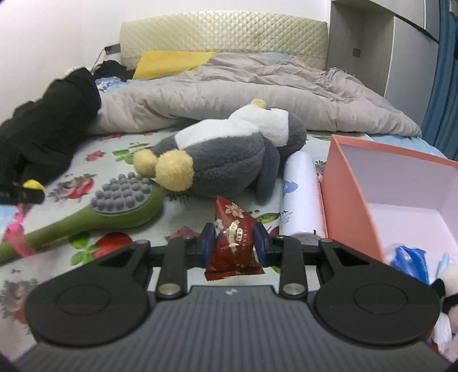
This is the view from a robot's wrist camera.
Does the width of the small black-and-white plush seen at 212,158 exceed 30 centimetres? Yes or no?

No

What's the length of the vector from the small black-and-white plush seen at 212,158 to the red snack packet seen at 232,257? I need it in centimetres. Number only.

14.8

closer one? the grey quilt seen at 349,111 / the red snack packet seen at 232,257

red snack packet

